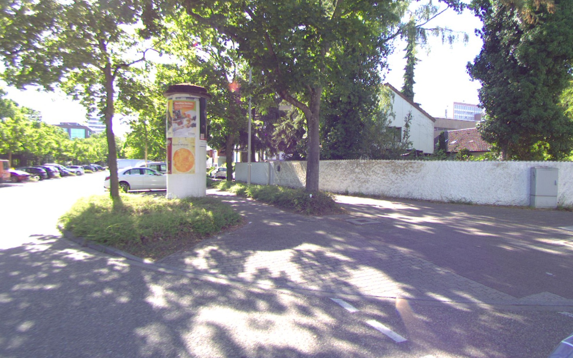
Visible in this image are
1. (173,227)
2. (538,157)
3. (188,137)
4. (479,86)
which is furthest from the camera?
(479,86)

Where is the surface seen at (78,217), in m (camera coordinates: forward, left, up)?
(7.74, 4.54, -0.82)

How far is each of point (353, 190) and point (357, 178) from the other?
581 mm

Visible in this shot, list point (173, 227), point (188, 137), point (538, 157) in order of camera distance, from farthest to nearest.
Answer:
point (538, 157), point (188, 137), point (173, 227)

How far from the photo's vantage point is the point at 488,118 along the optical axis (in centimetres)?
1415

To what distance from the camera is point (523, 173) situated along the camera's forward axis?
12413 mm

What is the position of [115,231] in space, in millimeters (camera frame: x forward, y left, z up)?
(6515, 3151, -925)

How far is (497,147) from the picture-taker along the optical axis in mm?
14322

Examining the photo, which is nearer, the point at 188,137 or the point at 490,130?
the point at 188,137

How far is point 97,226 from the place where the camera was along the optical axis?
694 centimetres

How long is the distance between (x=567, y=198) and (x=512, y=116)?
11.1ft

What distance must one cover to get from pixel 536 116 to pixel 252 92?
10.4 meters

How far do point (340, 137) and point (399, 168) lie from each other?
3408 mm

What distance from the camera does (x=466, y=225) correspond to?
8.31 meters

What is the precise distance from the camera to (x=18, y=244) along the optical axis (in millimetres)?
6712

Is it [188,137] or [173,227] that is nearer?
[173,227]

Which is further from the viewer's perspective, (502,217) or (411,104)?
(411,104)

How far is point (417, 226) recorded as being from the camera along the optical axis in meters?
8.15

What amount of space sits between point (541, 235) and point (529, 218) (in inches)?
96.7

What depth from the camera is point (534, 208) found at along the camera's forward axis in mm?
11496

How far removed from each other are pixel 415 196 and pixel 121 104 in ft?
38.0

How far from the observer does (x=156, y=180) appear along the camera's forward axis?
67.8 feet

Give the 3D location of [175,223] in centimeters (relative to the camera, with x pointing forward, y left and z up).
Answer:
(692, 218, -84)
